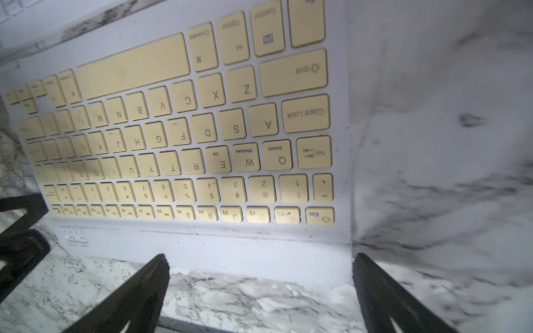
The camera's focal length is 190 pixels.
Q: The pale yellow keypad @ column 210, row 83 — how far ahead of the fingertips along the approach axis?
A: 41 mm.
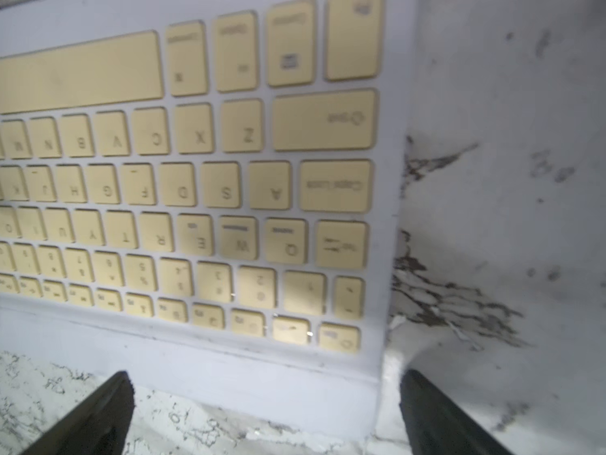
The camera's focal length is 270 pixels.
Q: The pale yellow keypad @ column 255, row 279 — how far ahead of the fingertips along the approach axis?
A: 22 mm.
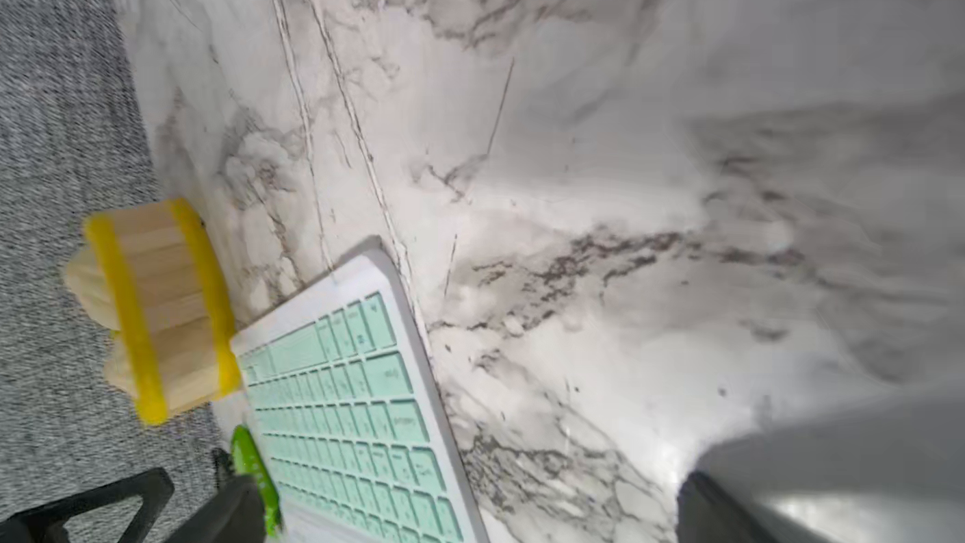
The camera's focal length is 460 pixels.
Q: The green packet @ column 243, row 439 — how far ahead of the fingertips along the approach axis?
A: 223 mm.
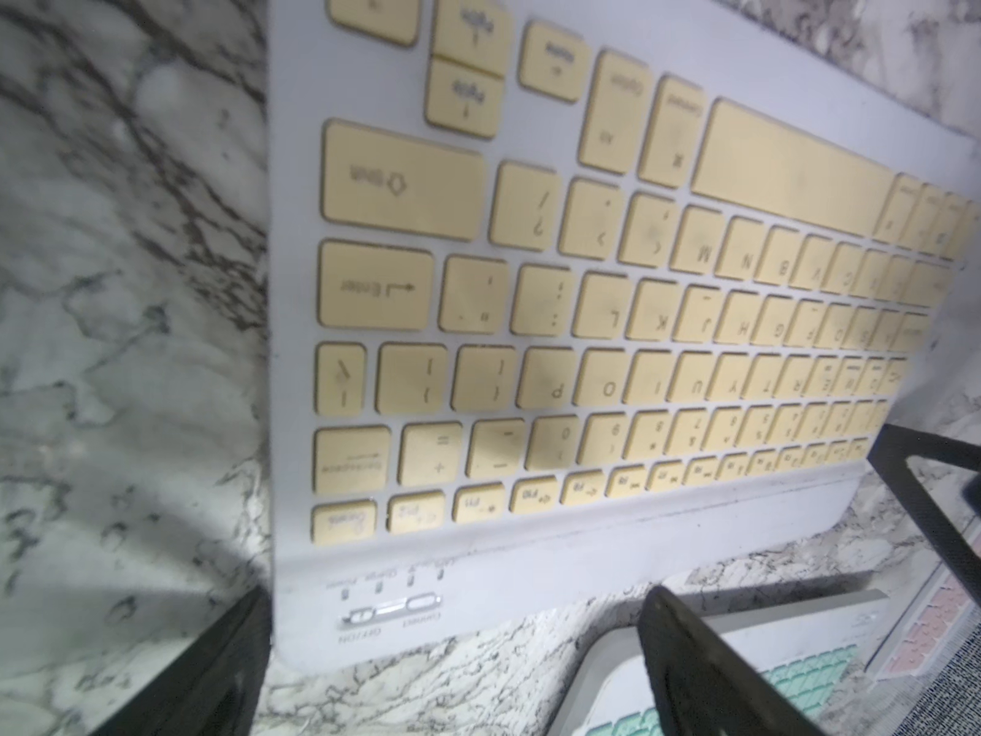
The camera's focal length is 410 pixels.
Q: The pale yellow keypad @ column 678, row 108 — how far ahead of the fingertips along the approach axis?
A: 42 mm.
